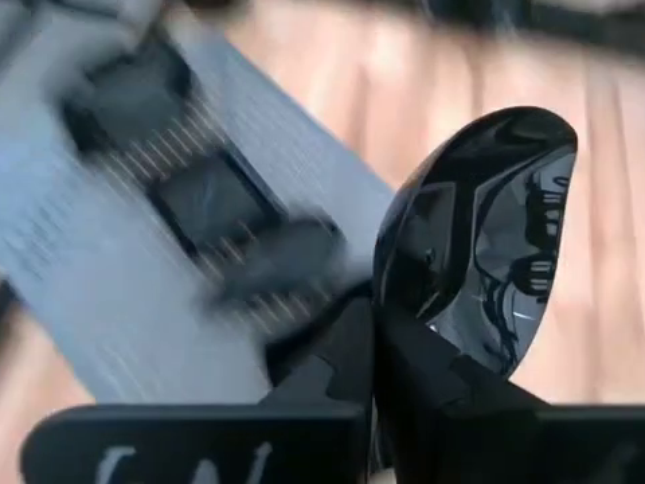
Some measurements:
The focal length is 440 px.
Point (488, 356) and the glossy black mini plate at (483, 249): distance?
3 centimeters.

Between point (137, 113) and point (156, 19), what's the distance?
33 centimeters.

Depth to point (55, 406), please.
35 centimeters.

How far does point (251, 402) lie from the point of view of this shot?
24 centimeters.

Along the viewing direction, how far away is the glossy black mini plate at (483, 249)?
12 centimeters.

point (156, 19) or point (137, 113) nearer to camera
Point (137, 113).

